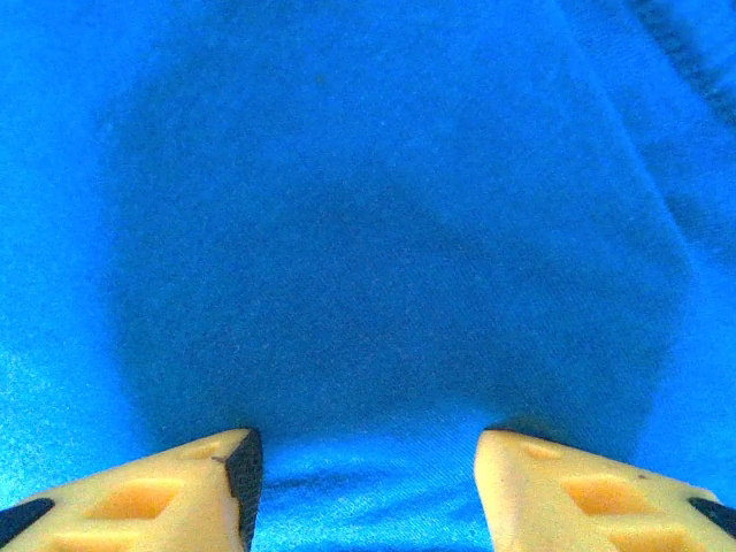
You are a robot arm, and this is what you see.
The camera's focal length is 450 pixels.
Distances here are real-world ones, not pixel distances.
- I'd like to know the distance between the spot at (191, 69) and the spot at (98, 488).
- 67 mm
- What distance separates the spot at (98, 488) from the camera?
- 68 mm
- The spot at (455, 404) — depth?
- 91 mm
